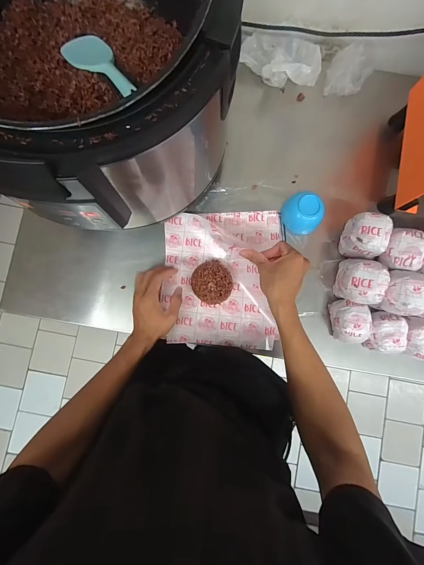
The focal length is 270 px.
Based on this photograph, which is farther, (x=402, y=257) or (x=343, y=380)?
(x=343, y=380)

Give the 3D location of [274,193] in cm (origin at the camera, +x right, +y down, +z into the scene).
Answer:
(13.8, -19.6, 58.9)

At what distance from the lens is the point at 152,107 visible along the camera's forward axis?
0.297 meters

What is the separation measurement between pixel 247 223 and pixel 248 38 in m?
0.405

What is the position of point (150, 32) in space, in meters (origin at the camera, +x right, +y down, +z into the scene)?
(-0.100, -0.404, 0.431)

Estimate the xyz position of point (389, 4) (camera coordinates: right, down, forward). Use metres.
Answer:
(0.332, -0.520, 0.500)

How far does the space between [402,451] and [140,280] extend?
138.4 centimetres

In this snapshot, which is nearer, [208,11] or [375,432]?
[208,11]

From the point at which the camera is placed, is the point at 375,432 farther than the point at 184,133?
Yes

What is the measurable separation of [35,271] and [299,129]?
0.684 meters

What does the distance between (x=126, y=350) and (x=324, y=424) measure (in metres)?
0.327

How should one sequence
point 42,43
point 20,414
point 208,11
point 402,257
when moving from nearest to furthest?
point 208,11, point 42,43, point 402,257, point 20,414

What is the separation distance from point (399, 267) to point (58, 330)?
4.387 feet

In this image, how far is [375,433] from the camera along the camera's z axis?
120.7 cm

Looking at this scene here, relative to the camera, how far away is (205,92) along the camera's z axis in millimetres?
306

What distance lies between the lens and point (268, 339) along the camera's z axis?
0.553 m

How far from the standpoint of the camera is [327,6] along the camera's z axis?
1.757 ft

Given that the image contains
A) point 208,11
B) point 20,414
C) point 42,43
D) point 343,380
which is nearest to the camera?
point 208,11

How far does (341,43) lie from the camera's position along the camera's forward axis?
1.981 ft

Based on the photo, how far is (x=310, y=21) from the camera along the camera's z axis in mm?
570

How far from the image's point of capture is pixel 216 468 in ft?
1.241

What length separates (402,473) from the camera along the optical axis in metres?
1.128

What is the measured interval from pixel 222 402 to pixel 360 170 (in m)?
0.646
